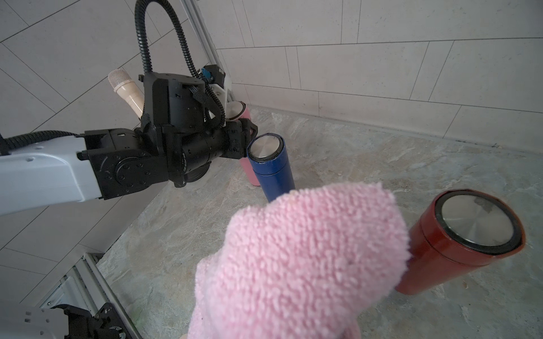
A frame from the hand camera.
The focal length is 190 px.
**Question:** how far is the glossy red thermos near column 441, row 249 from the fluffy pink terry cloth near column 308, row 258 in real life
(Unit: centimeters) No need to be exact. Return JSON.
**Answer:** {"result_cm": 22}

**Question:** The fluffy pink terry cloth near column 308, row 258 is less than 6 centimetres from camera, true? Return JSON.
**Answer:** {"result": true}

**Question:** So how far away from us is point column 369, row 88 in this picture in centimeters? No need to be exact. Return JSON.
**Answer:** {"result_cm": 51}

**Question:** Is point column 458, row 192 located more distant from the camera compared to point column 310, row 34? Return JSON.
**Answer:** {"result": false}

